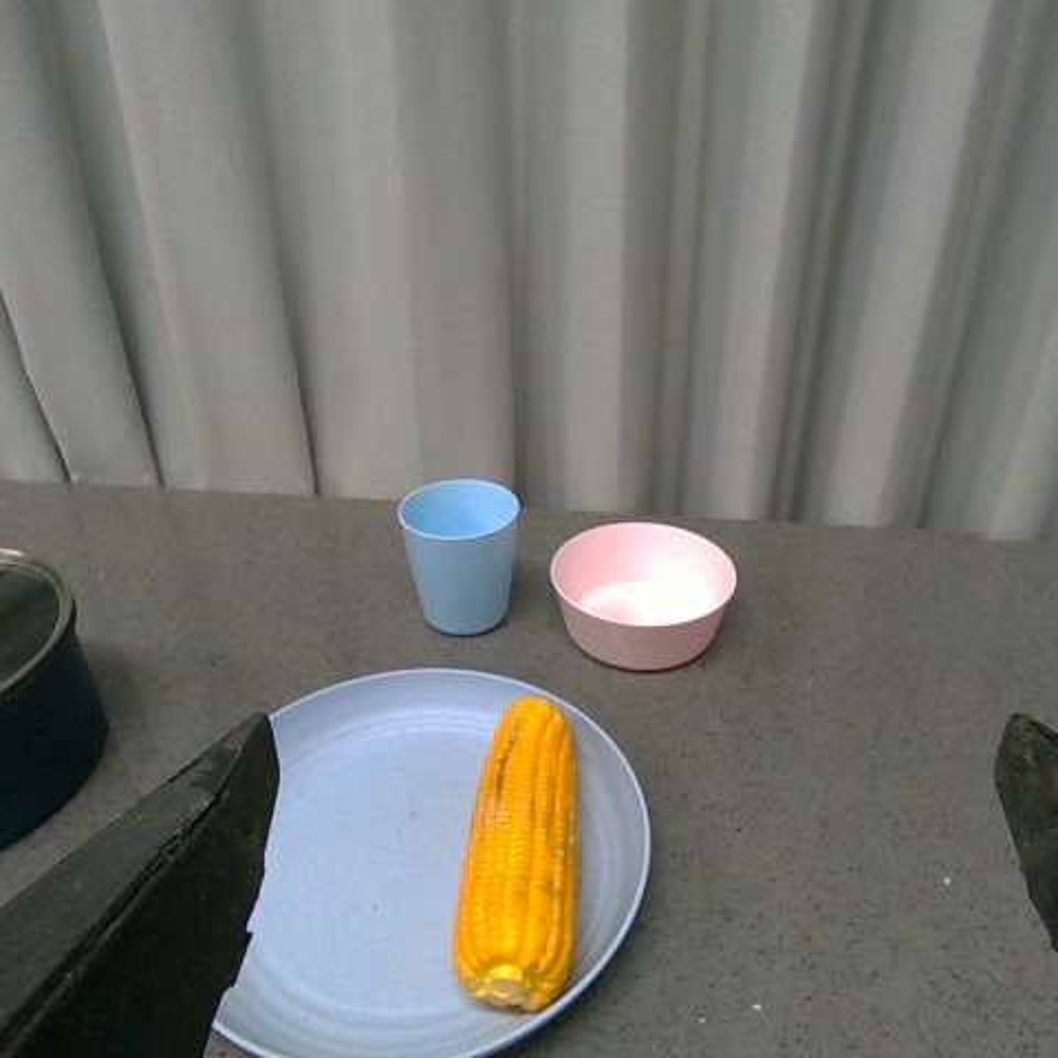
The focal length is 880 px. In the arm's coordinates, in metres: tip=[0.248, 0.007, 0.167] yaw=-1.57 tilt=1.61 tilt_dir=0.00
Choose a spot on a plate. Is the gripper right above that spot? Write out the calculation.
Plate: pixel (349, 968)
Going straight down, the gripper lands: below the image
Gap right in the image ≈ -0.098 m
Gap up in the image ≈ 0.164 m
Image right, in the arm's axes = (cos(yaw), sin(yaw)) = (cos(-1.57), sin(-1.57)) = (0.001, -1.000)
Image up, in the arm's axes = (-sin(yaw), cos(yaw)) = (1.000, 0.001)
Move = gap right * image right + gap up * image up = -0.098 * (0.001, -1.000) + 0.164 * (1.000, 0.001) = (0.164, 0.098) m
New position = tip + move = (0.248, 0.007) + (0.164, 0.098) = (0.412, 0.105) m
Length of the move = sqrt(0.164^2 + 0.098^2) = 0.191 m
Lined up (within 0.02 m)? 0.191 >= 0.02, so no
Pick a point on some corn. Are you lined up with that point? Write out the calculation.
Corn: pixel (514, 926)
Going straight down, the gripper lands: below the image
Gap right in the image ≈ -0.026 m
Gap up in the image ≈ 0.153 m
Image right, in the arm's axes = (cos(yaw), sin(yaw)) = (cos(-1.57), sin(-1.57)) = (0.001, -1.000)
Image up, in the arm's axes = (-sin(yaw), cos(yaw)) = (1.000, 0.001)
Move = gap right * image right + gap up * image up = -0.026 * (0.001, -1.000) + 0.153 * (1.000, 0.001) = (0.153, 0.026) m
New position = tip + move = (0.248, 0.007) + (0.153, 0.026) = (0.401, 0.033) m
Length of the move = sqrt(0.153^2 + 0.026^2) = 0.155 m
Lined up (within 0.02 m)? 0.155 >= 0.02, so no
